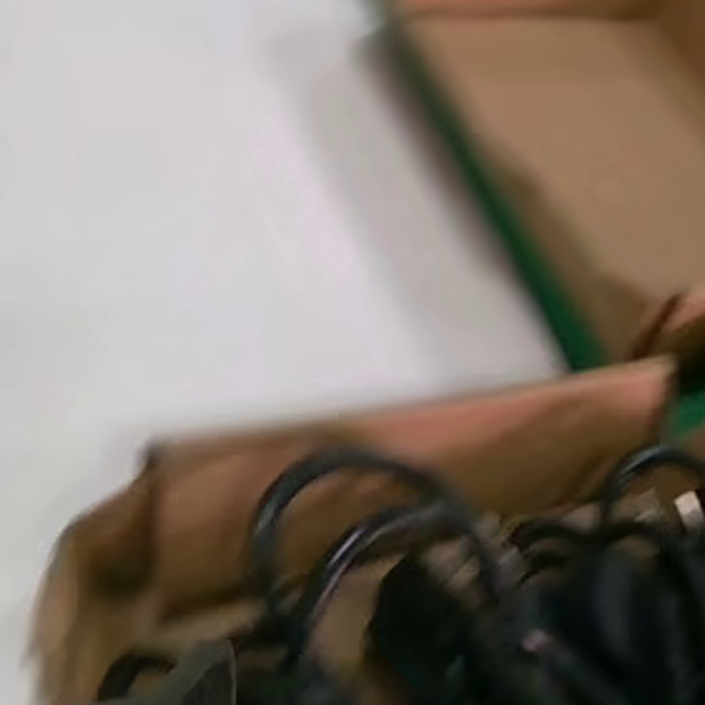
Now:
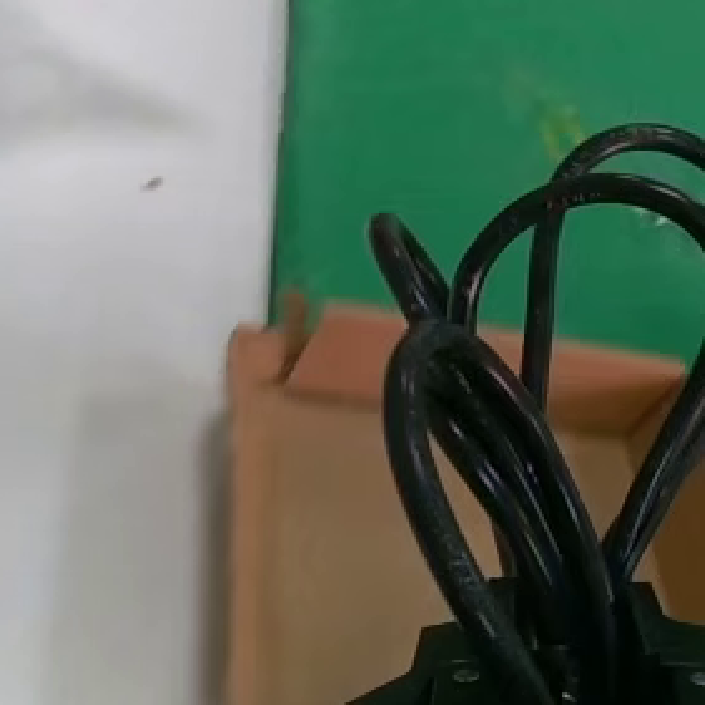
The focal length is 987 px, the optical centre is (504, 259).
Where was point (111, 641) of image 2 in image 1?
[368, 171]
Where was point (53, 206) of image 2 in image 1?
out of view
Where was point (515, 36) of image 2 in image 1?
out of view
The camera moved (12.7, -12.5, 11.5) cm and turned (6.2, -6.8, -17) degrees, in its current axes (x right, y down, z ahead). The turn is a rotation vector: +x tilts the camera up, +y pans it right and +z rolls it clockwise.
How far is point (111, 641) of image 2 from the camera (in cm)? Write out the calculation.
Match in image 1: (368, 171)
Lens distortion: small
Corrected for the turn = (368, 171) rotated by (-6.2, 6.8, 17) degrees = (500, 259)
Disparity in x = 500 - 111 = 389 px
Pixels from centre = 500 - 504 = -4 px
Depth = (focal length · move right - pixels from centre · move ahead) / disparity = (987 · 12.7 - (-4) · 11.5) / 389 = (12534.9 - (-46)) / 389 = 12580.9 / 389 = 32.3 cm
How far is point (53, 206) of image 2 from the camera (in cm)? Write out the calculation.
Match in image 1: out of view, so can't triangulate
Depth ≈ 41.8 cm
